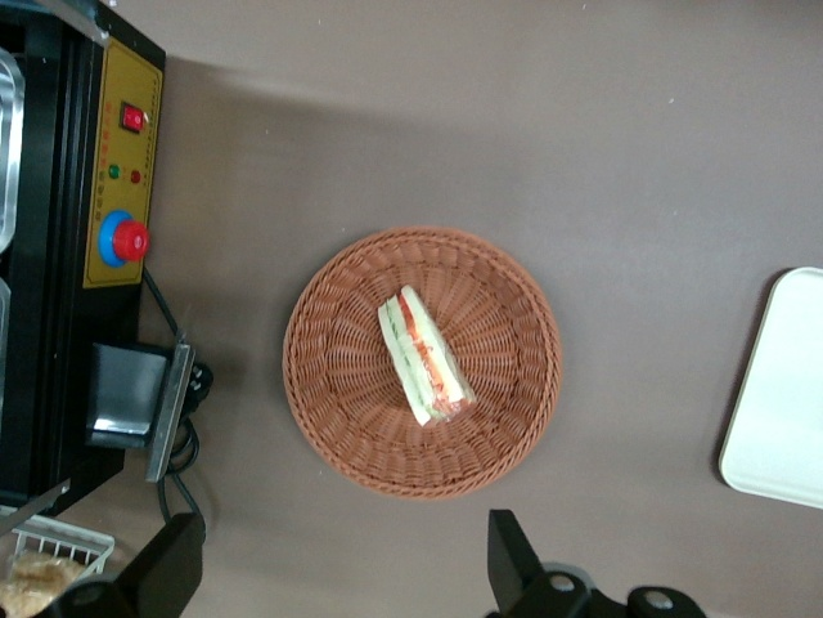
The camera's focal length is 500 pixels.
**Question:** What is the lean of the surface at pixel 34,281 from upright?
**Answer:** 88 deg

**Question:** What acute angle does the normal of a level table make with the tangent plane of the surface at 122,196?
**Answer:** 4 deg

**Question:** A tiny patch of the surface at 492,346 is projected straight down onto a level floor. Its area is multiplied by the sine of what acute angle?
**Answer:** 88 deg

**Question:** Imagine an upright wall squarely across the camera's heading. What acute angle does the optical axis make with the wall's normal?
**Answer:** 84 deg

